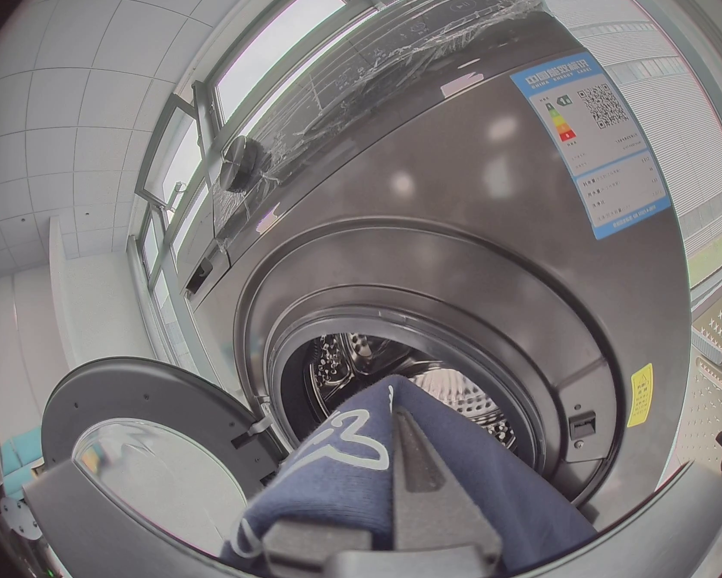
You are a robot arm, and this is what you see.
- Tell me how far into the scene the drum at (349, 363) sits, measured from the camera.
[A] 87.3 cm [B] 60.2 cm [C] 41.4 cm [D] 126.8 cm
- B
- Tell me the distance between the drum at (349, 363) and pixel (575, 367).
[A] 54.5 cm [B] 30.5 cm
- A
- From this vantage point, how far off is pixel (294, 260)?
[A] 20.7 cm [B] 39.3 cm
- A
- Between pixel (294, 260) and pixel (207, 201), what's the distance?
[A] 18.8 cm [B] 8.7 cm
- A
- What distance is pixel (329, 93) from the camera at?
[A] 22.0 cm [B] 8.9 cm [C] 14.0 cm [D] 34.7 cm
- C
